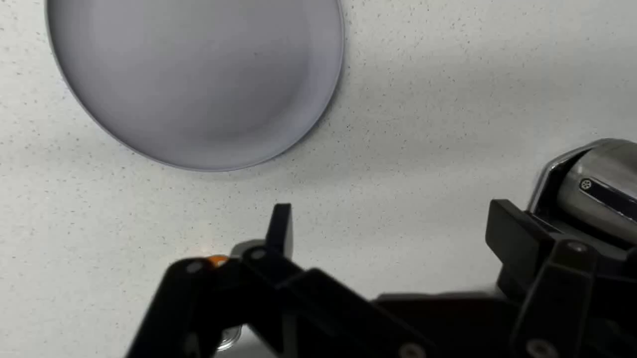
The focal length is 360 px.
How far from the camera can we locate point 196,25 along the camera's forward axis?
0.345 m

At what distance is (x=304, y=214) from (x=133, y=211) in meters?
0.205

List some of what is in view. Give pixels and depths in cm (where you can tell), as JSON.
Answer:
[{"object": "counter", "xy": [390, 212], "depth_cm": 52.1}, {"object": "orange can", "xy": [217, 259]}]

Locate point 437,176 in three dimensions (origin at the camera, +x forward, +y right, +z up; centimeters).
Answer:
(51.3, 16.3, -0.2)

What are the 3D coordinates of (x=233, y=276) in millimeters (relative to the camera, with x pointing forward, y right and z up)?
(109, -27, -30)

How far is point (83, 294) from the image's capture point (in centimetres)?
44.8

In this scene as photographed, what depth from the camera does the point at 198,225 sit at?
448 millimetres

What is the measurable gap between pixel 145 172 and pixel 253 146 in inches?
4.75

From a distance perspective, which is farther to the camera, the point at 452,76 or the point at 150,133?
the point at 452,76

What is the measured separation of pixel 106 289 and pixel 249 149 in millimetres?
258

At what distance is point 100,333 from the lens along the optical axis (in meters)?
0.482

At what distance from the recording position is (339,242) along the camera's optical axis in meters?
0.521

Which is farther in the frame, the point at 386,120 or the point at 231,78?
the point at 386,120

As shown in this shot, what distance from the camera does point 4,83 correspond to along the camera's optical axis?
0.329 metres

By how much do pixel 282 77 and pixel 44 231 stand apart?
313 mm

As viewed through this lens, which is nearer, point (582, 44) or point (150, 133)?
point (150, 133)

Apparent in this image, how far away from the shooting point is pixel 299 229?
1.618ft

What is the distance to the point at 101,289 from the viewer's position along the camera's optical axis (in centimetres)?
45.2
